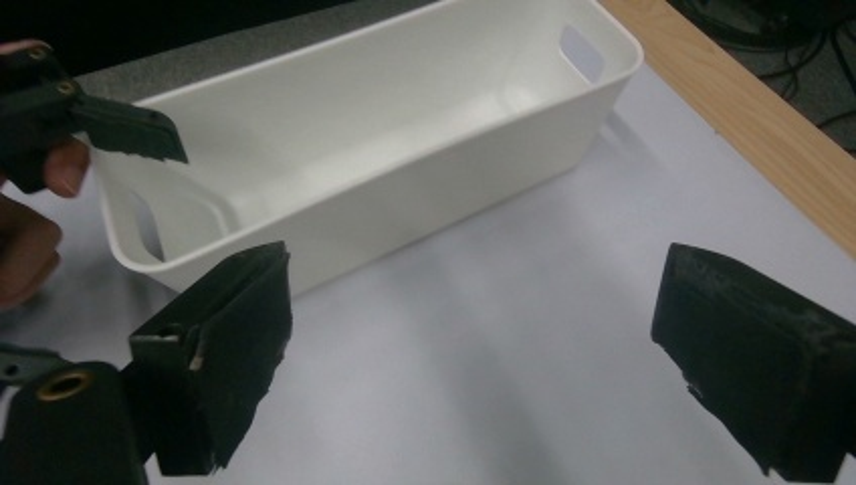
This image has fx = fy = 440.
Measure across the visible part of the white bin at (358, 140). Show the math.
Actual size ≈ 27.1 cm
Opposite edges: (109, 234), (641, 55)
Size in the image = √((641 − 109)² + (234 − 55)²) = 561 px
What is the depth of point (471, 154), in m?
0.223
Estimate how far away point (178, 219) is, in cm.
25.5
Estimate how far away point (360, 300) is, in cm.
27.2
